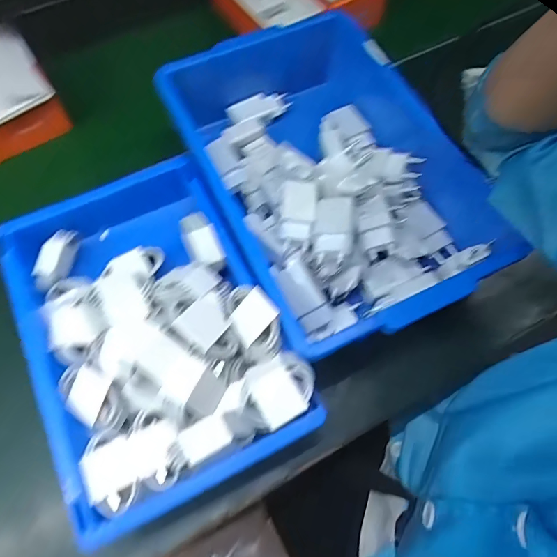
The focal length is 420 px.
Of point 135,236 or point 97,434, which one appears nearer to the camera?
point 97,434

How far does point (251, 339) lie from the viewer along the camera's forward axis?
0.347 meters

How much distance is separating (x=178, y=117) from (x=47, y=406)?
12.03 inches

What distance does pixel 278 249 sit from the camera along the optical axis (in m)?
0.413

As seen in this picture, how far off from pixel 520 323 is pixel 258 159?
346mm

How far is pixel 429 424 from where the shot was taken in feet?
1.658

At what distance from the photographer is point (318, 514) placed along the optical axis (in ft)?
1.630

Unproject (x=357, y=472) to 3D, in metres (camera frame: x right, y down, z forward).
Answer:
(0.093, 0.229, 0.495)

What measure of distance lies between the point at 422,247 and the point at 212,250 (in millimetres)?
215

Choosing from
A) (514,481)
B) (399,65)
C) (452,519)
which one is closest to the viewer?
(514,481)

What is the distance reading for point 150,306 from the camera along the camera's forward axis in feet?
1.246

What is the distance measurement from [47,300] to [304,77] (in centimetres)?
39.9

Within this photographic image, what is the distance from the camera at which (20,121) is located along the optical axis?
506 millimetres

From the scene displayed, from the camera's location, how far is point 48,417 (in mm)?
336

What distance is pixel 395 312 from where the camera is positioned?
1.163 ft

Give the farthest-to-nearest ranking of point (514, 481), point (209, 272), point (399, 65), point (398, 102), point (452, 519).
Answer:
point (399, 65), point (398, 102), point (209, 272), point (452, 519), point (514, 481)

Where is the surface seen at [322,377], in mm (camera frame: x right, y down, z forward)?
(43, 99, 419)

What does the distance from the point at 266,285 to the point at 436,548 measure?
249mm

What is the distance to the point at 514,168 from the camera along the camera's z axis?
0.322 metres

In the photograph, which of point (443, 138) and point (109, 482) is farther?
point (443, 138)

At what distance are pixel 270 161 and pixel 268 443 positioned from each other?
0.313m

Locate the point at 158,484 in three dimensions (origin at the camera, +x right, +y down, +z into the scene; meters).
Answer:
(-0.095, 0.163, 0.326)

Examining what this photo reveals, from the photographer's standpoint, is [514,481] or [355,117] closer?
[514,481]
